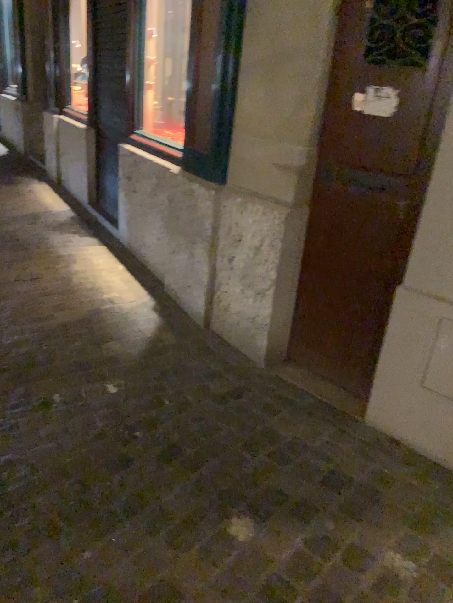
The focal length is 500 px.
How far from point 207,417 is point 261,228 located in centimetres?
88

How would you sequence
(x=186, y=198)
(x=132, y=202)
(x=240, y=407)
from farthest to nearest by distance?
1. (x=132, y=202)
2. (x=186, y=198)
3. (x=240, y=407)

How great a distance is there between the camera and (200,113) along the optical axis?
2598 mm

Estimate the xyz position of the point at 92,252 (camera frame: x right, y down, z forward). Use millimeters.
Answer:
(-1003, -322, 3764)

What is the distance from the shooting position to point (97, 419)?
6.56 feet

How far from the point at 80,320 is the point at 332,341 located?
1.36 m

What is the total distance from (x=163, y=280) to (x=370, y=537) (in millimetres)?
2033

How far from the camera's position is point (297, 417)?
212cm

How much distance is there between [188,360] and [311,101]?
1.31 metres

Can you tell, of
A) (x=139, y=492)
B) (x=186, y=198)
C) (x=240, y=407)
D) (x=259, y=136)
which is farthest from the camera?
(x=186, y=198)

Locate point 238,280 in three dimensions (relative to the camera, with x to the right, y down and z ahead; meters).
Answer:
(0.06, -0.07, 2.52)

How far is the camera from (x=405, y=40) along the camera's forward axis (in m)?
1.79

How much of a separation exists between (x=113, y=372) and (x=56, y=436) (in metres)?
0.48

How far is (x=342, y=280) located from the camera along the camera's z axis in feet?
7.26

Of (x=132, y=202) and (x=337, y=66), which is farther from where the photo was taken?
(x=132, y=202)

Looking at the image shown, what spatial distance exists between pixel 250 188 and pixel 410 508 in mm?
1496

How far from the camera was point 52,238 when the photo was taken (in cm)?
400

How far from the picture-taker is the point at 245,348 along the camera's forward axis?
2.54 meters

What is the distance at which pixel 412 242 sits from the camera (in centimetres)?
182

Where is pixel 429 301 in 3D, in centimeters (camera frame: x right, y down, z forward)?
(74, 2, 181)

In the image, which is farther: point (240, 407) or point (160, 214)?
point (160, 214)

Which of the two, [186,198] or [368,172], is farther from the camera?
[186,198]

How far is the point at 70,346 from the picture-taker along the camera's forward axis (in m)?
2.49
